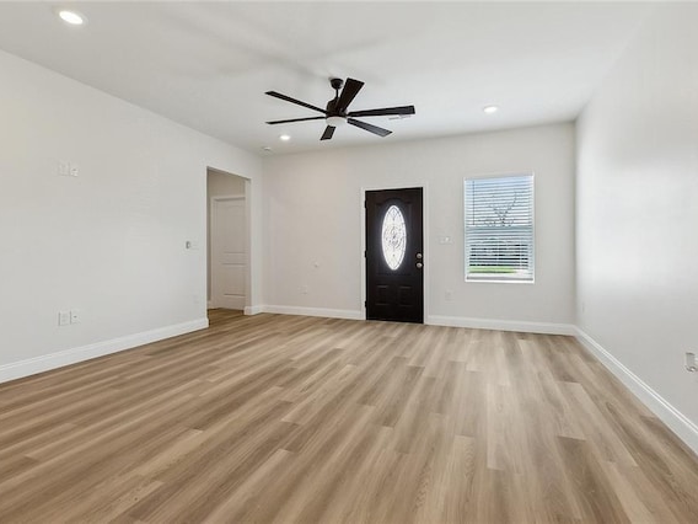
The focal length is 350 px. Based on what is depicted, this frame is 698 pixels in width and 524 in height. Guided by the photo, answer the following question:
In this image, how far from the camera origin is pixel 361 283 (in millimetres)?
5986

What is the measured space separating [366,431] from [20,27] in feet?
13.2

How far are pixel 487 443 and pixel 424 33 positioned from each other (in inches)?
119

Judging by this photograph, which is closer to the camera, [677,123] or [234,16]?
[677,123]

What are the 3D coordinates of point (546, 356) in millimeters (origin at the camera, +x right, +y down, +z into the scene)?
(2171, 1035, 3893)

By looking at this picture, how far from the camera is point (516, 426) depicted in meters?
2.31

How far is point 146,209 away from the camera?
4418mm

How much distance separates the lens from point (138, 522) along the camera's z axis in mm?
1464

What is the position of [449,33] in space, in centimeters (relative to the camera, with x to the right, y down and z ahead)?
(81, -185, 286)

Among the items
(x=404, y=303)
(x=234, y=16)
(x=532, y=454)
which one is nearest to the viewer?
(x=532, y=454)

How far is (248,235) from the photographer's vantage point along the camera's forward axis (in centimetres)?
646

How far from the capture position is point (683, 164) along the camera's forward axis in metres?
2.15

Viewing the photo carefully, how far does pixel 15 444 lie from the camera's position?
208 cm

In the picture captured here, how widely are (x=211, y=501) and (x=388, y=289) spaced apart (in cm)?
447

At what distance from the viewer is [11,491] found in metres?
1.66

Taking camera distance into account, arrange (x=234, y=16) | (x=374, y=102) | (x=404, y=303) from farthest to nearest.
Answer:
(x=404, y=303) > (x=374, y=102) > (x=234, y=16)

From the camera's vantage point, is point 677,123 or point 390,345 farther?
point 390,345

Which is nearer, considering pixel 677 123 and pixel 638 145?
pixel 677 123

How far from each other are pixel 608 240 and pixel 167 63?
4548 mm

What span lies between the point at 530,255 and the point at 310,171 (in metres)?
3.86

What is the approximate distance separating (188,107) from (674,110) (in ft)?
15.3

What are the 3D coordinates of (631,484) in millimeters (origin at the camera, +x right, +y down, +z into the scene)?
(1368, 1076, 1718)

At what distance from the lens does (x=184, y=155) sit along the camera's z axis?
4.97m
